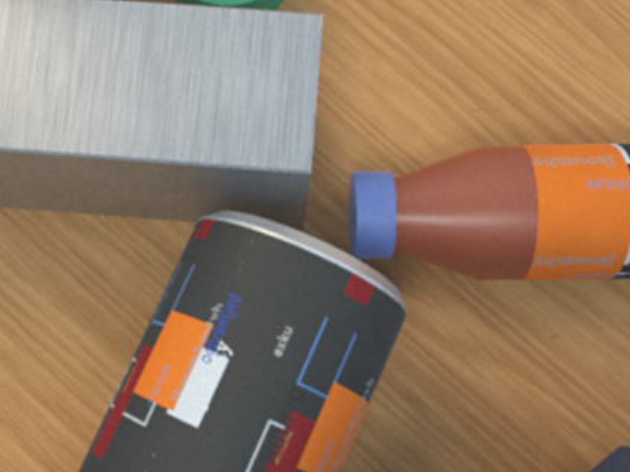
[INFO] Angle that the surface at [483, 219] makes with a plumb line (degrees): 63
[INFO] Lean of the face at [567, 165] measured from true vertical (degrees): 62
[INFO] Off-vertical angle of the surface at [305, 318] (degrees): 78
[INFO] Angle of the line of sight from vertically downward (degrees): 13
